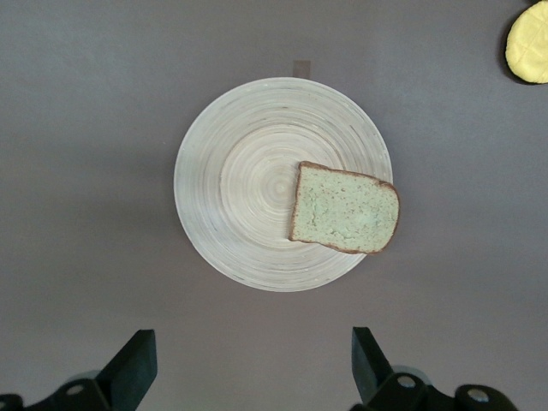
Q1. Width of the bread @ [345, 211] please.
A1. Width-wise, the bread @ [345, 211] comes in at 13.9 cm.

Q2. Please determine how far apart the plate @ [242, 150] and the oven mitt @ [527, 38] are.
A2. Taking depth into account, the plate @ [242, 150] and the oven mitt @ [527, 38] are 39.6 cm apart.

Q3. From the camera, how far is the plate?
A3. The distance from the camera to the plate comes out to 47.3 cm.

